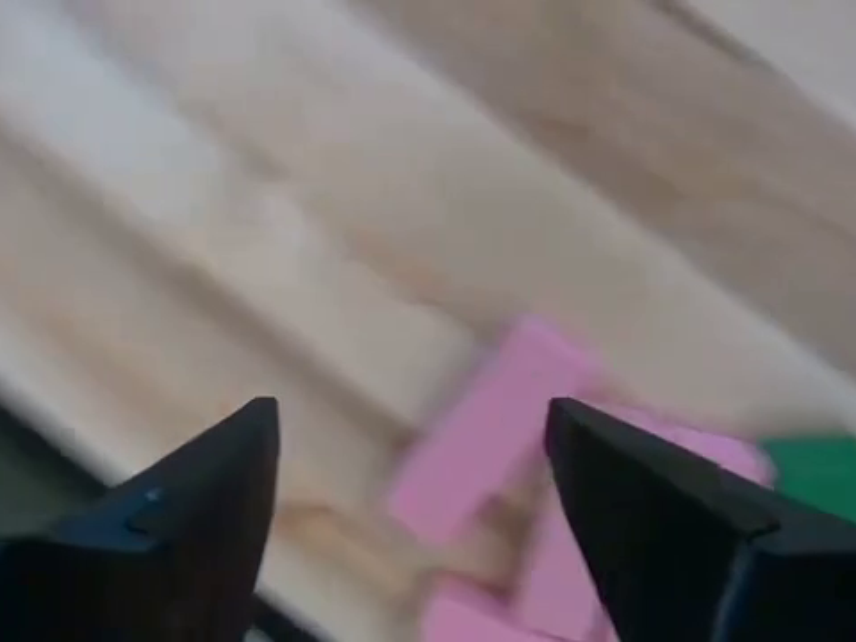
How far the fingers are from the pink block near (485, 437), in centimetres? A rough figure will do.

8

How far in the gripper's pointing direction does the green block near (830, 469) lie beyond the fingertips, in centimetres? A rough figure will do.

3

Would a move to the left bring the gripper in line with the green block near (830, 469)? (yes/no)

No

